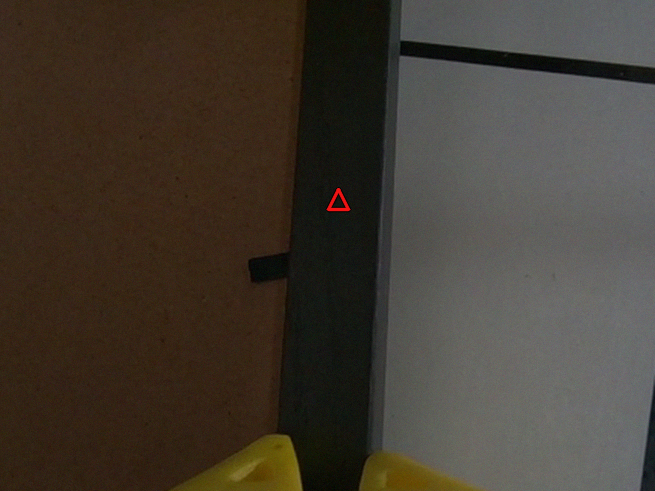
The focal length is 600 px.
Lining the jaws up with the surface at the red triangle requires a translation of 0.003 metres right and 0.035 metres up.
